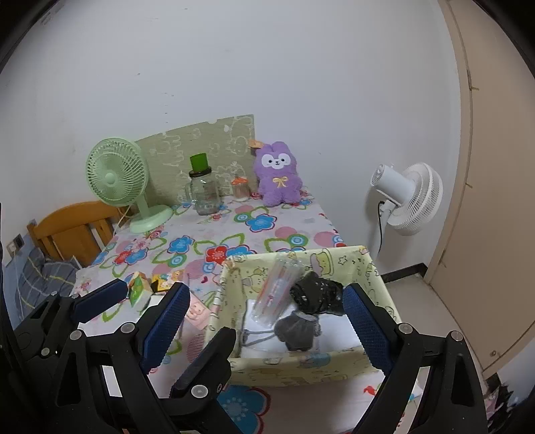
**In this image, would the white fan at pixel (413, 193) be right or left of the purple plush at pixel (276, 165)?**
right

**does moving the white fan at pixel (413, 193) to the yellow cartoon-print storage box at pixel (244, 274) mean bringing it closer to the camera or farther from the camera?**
closer

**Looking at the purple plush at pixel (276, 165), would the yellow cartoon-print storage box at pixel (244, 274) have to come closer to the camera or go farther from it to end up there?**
farther

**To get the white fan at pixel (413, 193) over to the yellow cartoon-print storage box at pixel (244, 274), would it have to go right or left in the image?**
left

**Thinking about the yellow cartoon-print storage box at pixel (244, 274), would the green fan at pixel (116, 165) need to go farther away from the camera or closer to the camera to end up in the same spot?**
closer

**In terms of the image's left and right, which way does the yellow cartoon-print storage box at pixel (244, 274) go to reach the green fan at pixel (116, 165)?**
left

